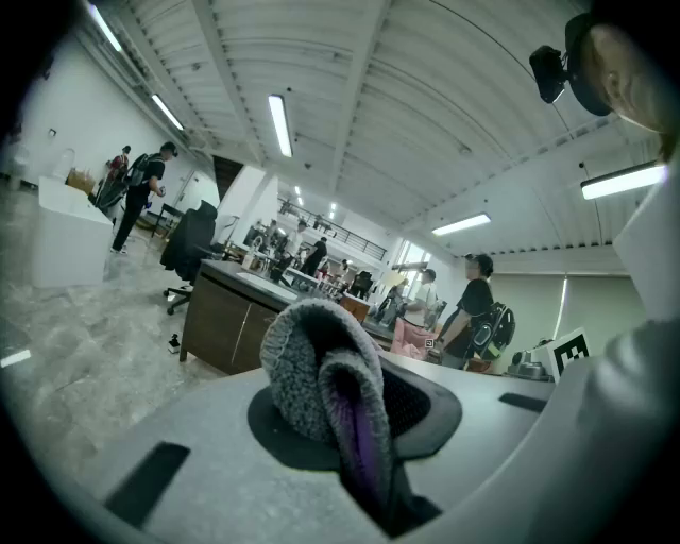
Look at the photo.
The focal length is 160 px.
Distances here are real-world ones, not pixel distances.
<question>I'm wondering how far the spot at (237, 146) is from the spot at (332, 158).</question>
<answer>2.77 m</answer>
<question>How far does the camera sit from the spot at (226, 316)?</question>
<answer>0.84 m</answer>
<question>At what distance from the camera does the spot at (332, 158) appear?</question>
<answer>2.61 m</answer>
